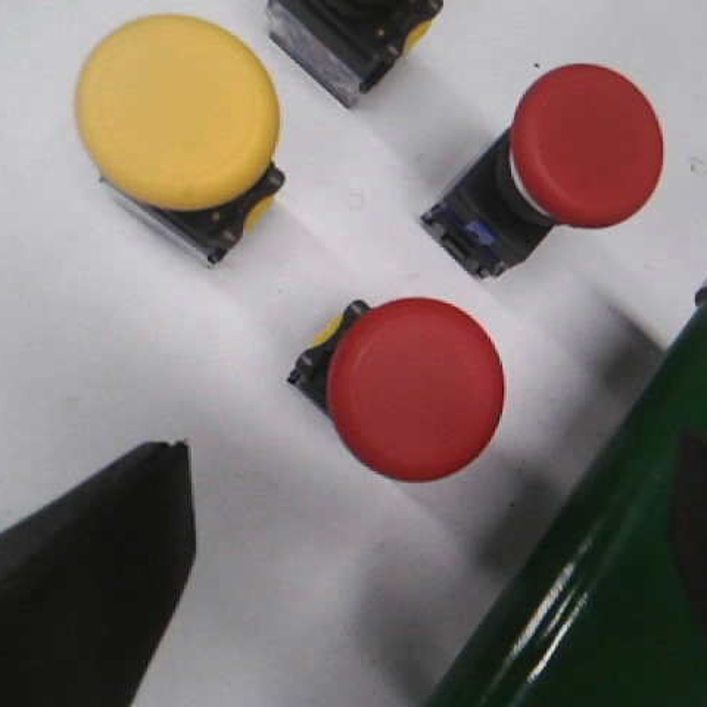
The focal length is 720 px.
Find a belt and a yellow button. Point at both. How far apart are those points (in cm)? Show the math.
Belt: at (667, 588), depth ≈ 16.9 cm
Yellow button: at (177, 108), depth ≈ 14.2 cm
Gap across the image ≈ 14.7 cm
Depth gap = 16.9 - 14.2 = 2.7 cm
Distance = sqrt(gap across the image^2 + depth gap^2) = sqrt(14.7^2 + 2.7^2) = 14.9 cm
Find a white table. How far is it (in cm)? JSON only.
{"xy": [47, 383], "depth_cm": 19.9}
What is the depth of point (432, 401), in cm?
15.1
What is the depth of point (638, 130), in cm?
17.2
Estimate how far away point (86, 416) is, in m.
0.201
